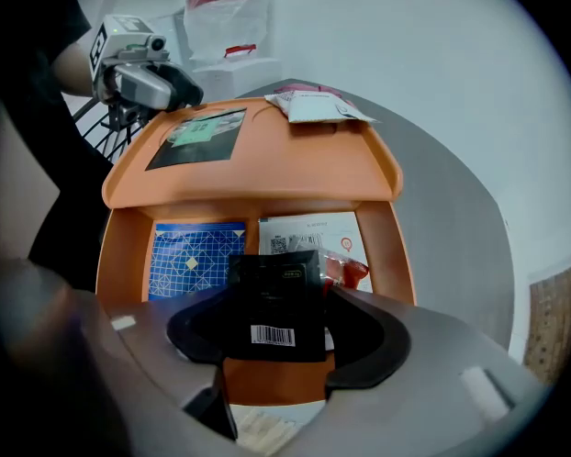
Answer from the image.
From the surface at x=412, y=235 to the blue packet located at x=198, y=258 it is 0.248 m.
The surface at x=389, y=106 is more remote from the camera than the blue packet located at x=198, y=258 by 0.212 m.
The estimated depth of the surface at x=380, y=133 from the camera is 0.234 m.
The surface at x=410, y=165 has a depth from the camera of 0.198 m.
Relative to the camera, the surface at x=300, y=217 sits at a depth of 0.136 m.
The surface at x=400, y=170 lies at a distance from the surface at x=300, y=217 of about 0.096 m.
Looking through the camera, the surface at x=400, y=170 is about 0.079 m away.
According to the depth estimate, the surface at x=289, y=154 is 0.089 m from the camera.
